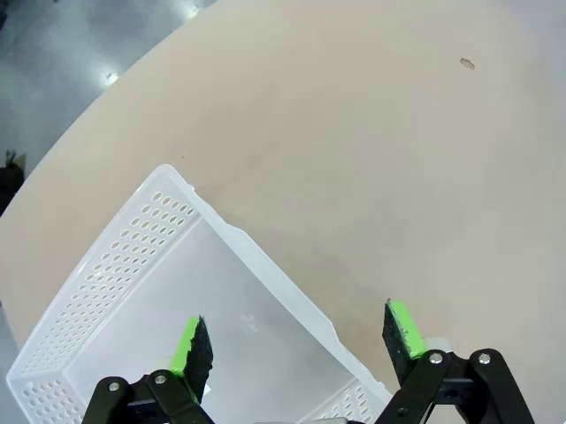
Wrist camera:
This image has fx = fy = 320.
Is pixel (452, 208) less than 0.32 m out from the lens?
yes

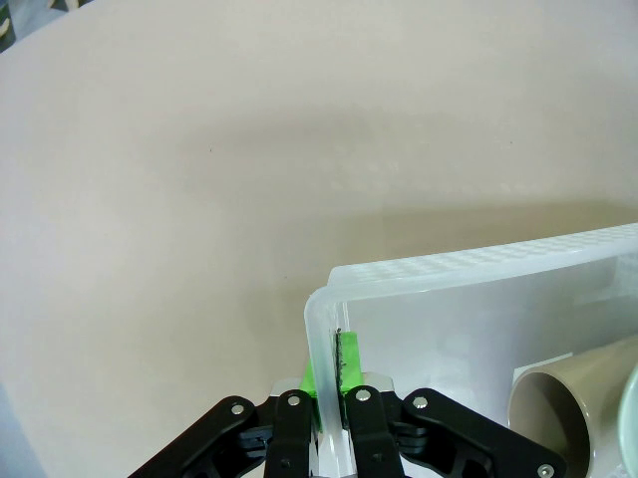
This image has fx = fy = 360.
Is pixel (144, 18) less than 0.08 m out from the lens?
no

